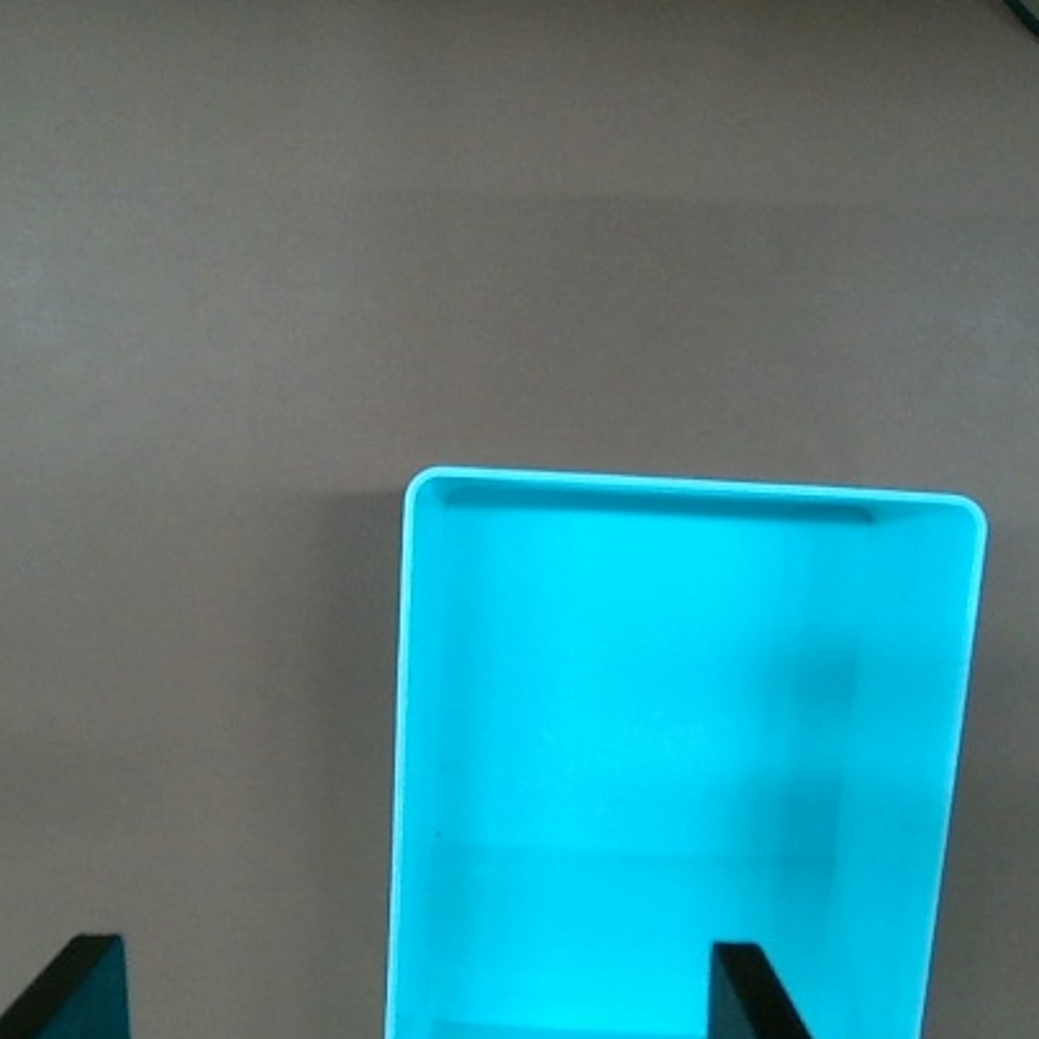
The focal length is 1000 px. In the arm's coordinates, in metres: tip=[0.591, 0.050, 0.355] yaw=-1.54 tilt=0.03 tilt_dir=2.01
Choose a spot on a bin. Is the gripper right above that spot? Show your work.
Bin: pixel (439, 832)
Where the gripper would land: (483, 631)
Offset right in the picture ≈ -0.024 m
Offset up in the picture ≈ -0.109 m
Picture right, in the arm's axes = (cos(yaw), sin(yaw)) = (cos(-1.54), sin(-1.54)) = (0.031, -1.000)
Picture up, in the arm's axes = (-sin(yaw), cos(yaw)) = (1.000, 0.031)
Move = offset right · picture right + offset up · picture up = -0.024 · (0.031, -1.000) + (-0.109) · (1.000, 0.031) = (-0.110, 0.021) m
Goal = tip + move = (0.591, 0.050) + (-0.110, 0.021) = (0.481, 0.071) m
Length of the move = √((-0.110)² + 0.021²) = 0.112 m
Lined up (within 0.02 m)? 0.112 ≥ 0.02, so no
